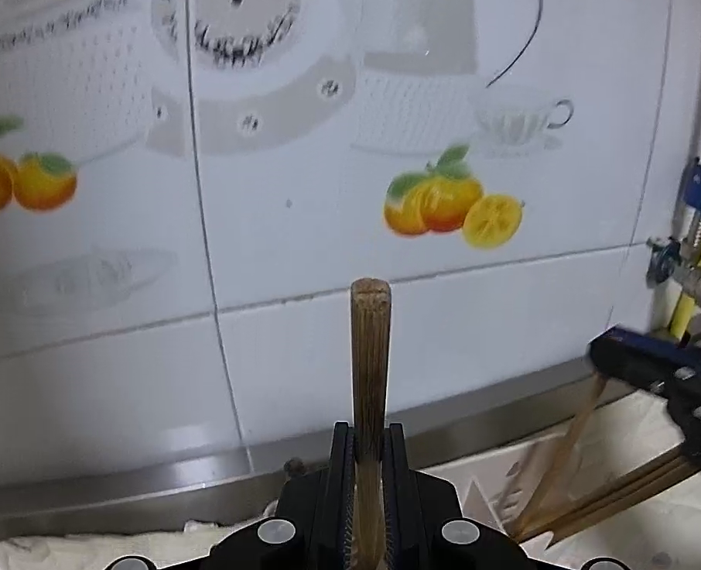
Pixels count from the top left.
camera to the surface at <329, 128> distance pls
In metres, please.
0.23 m.
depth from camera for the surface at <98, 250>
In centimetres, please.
22 cm, roughly.
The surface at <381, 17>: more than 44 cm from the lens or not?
no
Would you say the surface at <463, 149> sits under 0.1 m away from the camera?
no
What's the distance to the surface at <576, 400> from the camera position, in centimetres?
Close to 39 cm.
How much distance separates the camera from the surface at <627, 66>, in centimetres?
27 cm.
